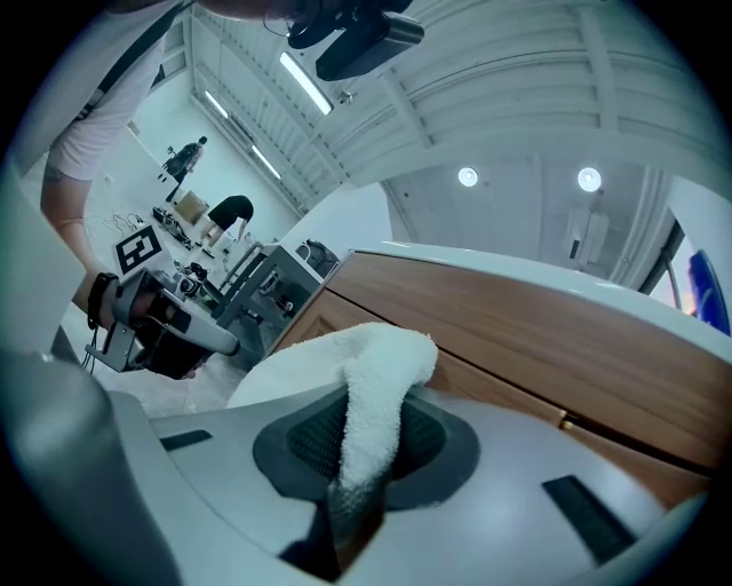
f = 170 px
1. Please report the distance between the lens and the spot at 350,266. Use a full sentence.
The distance from the camera to the spot at 350,266 is 250 mm.
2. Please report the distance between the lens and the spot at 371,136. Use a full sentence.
The distance from the camera to the spot at 371,136 is 2145 mm.
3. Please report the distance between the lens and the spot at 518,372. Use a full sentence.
The distance from the camera to the spot at 518,372 is 78 mm.
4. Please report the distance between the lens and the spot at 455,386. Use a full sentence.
The distance from the camera to the spot at 455,386 is 95 mm.
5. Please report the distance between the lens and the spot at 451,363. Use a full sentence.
The distance from the camera to the spot at 451,363 is 106 mm.
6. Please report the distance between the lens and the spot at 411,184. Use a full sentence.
The distance from the camera to the spot at 411,184 is 5701 mm.
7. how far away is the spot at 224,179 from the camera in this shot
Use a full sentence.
The distance from the camera to the spot at 224,179 is 3652 mm.
